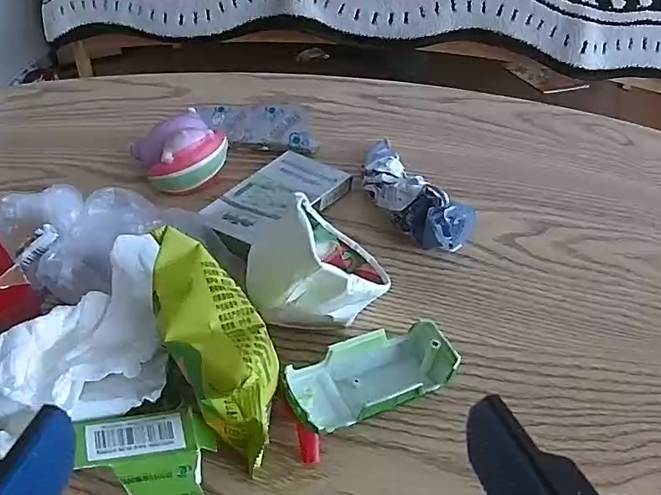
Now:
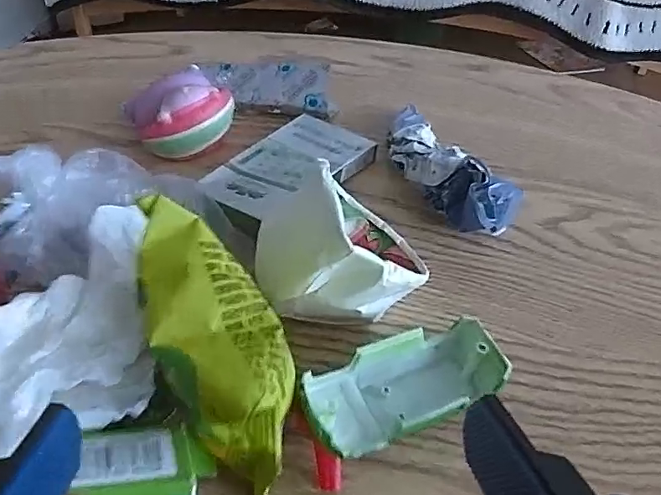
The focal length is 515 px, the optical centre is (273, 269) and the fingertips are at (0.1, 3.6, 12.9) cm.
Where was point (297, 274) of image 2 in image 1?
[279, 287]
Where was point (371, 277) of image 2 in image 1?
[338, 288]
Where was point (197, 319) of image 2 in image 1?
[200, 320]
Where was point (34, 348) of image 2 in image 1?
[69, 349]
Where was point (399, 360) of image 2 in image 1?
[366, 356]
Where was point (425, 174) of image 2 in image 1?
[392, 201]
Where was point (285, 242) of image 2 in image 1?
[269, 261]
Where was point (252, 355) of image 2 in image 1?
[242, 346]
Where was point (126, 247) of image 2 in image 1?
[141, 269]
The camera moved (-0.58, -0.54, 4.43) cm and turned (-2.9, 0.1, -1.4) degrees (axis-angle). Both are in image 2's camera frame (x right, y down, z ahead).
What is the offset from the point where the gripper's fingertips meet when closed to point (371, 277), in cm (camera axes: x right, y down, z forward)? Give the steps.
Match in image 1: (338, 288)
Lens distortion: small
Without the rotation = (338, 288) rotated by (2.9, -0.1, 1.4) degrees = (337, 263)
Disparity in x = 337 - 371 = -34 px
Pixels from centre = 337 - 273 = 64 px
Depth = (focal length · move right - pixels from centre · move ahead) / disparity = (515 · (-0.58) - 64 · 4.43) / (-34) = (-298.7 - 283.52) / (-34) = -582.22 / (-34) = 17.1 cm
Right of the camera = (x - centre x) · depth / focal length = (371 - 273) · 17.1 / 515 = 3.3 cm
Down from the camera = (y - centre y) · depth / focal length = (277 - 269) · 17.1 / 515 = 0.3 cm
From the fingertips = (right, down, depth) - fingertips = (3.3, 0.3, 17.1) - (0.1, 3.6, 12.9) = (3.2, -3.3, 4.2) cm
Would closing now pinch that exact spot? no
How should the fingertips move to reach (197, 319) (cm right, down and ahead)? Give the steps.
Match in image 1: (200, 320)
Lens distortion: small
Without the rotation = (200, 320) rotated by (2.9, -0.1, 1.4) degrees = (198, 292)
Disparity in y = 292 - 319 = -27 px
Pixels from centre = 292 - 269 = 23 px
Depth = (focal length · move down - pixels from centre · move ahead) / disparity = (515 · (-0.54) - 23 · 4.43) / (-27) = (-278.1 - 101.89) / (-27) = -379.99 / (-27) = 14.1 cm
Right of the camera = (x - centre x) · depth / focal length = (197 - 273) · 14.1 / 515 = -2.1 cm
Down from the camera = (y - centre y) · depth / focal length = (319 - 269) · 14.1 / 515 = 1.4 cm
From the fingertips = (right, down, depth) - fingertips = (-2.1, 1.4, 14.1) - (0.1, 3.6, 12.9) = (-2.2, -2.2, 1.2) cm
Would closing now pinch that exact spot? no
